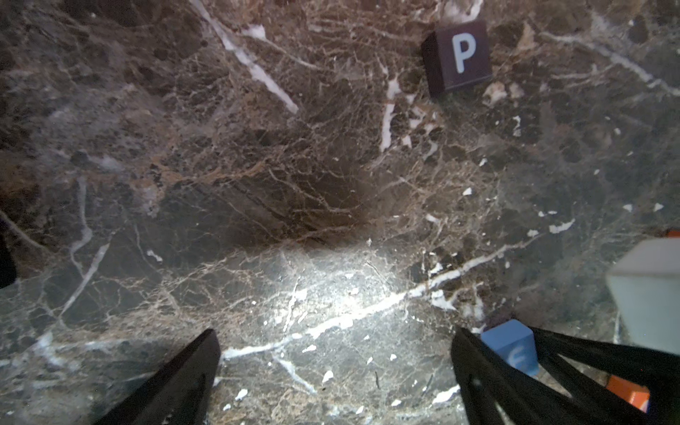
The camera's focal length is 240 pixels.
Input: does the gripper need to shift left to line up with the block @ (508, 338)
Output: Nope
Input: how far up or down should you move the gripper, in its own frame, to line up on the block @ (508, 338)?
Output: 0.057 m down
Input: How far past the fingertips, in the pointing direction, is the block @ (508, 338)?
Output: 0.042 m
